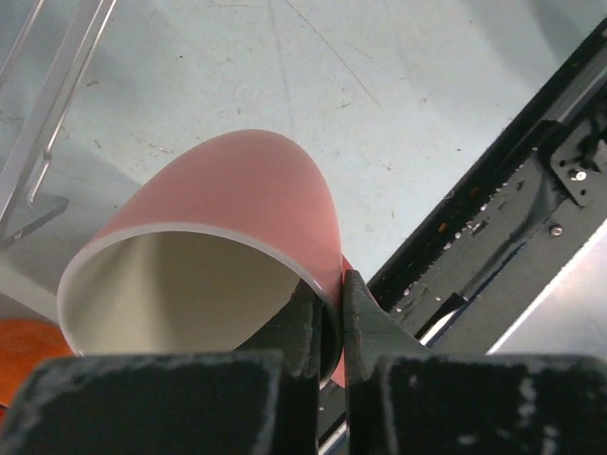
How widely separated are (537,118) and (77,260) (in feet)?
1.19

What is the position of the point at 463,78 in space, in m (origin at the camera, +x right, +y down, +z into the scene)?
(0.125, -0.117, 0.307)

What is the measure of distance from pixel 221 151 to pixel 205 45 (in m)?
0.16

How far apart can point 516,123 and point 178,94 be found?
27.1 centimetres

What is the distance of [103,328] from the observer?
13.4 cm

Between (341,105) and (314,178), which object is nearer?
(314,178)

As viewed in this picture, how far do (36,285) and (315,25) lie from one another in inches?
10.29

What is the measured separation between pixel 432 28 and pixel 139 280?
266mm

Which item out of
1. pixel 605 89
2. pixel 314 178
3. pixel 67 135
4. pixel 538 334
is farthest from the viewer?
pixel 538 334

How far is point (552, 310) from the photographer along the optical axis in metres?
0.39

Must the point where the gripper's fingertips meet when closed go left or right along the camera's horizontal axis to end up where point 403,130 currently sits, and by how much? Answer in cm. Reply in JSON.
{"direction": "right", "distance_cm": 6.5}

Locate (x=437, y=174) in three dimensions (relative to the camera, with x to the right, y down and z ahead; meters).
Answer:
(0.111, -0.044, 0.327)

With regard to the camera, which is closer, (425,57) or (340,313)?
(340,313)

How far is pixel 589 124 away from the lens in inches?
13.00

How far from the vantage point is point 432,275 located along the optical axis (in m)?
0.35

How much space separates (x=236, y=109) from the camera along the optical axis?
0.937 ft

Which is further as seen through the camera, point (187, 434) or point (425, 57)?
point (425, 57)

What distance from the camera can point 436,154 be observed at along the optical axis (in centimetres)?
32.2

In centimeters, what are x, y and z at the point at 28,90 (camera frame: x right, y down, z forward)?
(-16.5, -8.3, 26.2)

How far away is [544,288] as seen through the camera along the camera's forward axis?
14.85 inches

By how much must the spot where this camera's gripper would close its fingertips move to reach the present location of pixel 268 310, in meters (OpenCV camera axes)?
(-0.027, 0.015, 0.017)

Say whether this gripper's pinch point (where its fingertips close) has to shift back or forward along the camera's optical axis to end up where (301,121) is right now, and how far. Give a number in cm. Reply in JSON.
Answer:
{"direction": "forward", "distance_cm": 14.7}

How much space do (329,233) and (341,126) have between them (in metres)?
0.19

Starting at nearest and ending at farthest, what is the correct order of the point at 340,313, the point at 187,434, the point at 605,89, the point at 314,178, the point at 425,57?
the point at 187,434, the point at 340,313, the point at 314,178, the point at 425,57, the point at 605,89

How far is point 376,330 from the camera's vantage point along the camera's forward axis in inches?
3.38

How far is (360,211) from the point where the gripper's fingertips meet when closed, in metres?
0.18

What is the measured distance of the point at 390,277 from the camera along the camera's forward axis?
0.35 metres
